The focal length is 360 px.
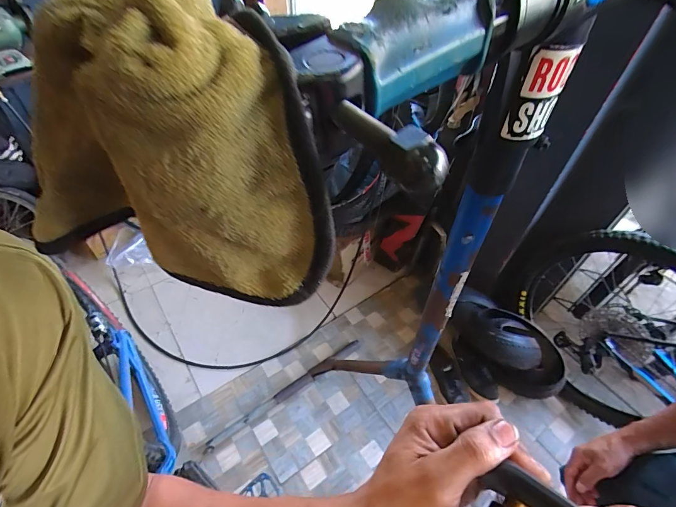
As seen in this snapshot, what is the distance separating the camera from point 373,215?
1.513 meters

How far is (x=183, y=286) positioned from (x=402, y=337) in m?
1.059

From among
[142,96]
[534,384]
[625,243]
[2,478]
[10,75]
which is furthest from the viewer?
[10,75]

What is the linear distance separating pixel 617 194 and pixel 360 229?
0.901 metres

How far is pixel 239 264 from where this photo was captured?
16.4 cm

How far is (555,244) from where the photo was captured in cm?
119.8

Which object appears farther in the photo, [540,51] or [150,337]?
[150,337]

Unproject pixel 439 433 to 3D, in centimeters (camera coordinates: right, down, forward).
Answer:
(6.7, 12.0, 23.7)

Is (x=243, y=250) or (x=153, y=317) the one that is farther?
(x=153, y=317)

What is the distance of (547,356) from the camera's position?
4.194 ft

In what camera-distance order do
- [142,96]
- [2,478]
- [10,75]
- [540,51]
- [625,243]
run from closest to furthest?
[142,96]
[2,478]
[540,51]
[625,243]
[10,75]

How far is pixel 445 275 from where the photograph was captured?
20.09 inches

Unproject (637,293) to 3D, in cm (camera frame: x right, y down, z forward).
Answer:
(146.4, 19.8, 173.5)

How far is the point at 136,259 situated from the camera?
1661 mm

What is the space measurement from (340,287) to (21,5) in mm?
1598

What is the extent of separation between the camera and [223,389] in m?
1.346

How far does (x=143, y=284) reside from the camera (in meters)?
1.625

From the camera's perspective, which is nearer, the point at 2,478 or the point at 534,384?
the point at 2,478

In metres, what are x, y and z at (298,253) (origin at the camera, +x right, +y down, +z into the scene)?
(-0.018, 0.000, 0.162)

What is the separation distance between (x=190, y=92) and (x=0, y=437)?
217 mm

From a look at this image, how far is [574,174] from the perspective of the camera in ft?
3.600

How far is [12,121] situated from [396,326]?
65.96 inches

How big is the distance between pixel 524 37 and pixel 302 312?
5.114ft
